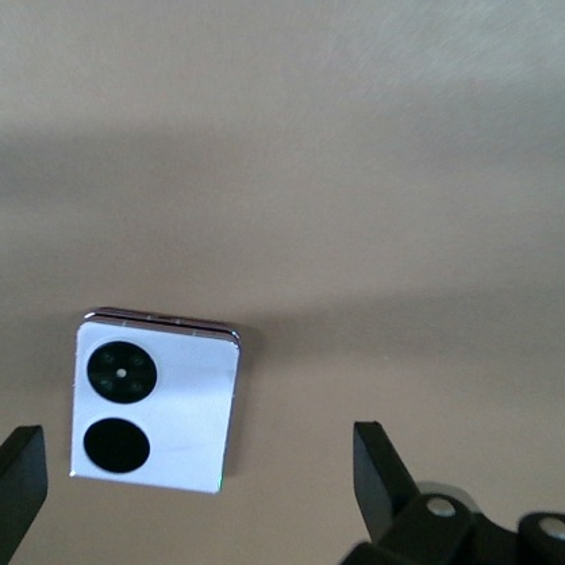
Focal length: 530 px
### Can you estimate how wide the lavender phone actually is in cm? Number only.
7.3

